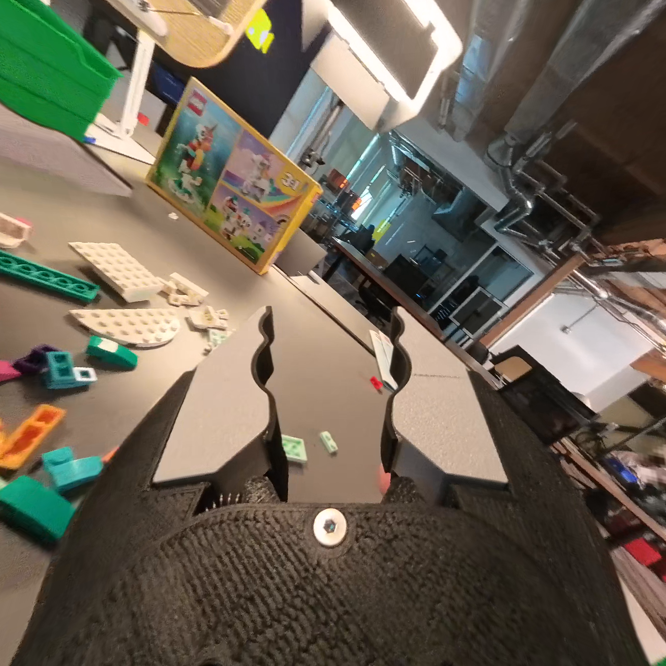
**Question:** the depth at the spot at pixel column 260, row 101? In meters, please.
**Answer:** 1.76

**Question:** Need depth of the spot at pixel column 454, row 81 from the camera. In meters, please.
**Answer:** 3.54

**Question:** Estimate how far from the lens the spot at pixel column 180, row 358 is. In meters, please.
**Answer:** 0.19

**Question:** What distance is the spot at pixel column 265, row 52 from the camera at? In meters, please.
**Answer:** 1.55

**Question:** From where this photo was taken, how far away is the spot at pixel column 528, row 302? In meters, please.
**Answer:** 4.45

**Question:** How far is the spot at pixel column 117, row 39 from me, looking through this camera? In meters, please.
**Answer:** 1.13

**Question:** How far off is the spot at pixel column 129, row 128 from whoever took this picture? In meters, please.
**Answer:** 0.43

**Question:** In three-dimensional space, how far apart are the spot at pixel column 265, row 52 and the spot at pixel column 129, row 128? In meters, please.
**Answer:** 1.68

